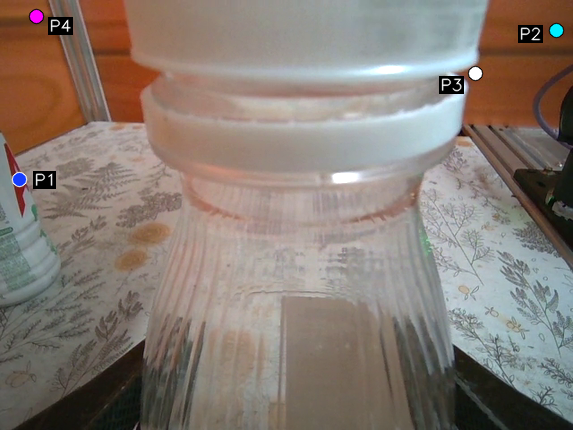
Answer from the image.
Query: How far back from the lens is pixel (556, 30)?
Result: 53.6 cm.
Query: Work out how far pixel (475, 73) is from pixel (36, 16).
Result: 76.4 cm.
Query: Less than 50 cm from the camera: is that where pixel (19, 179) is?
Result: Yes.
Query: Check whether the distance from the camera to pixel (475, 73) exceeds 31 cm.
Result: Yes.
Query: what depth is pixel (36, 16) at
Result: 60.3 cm.
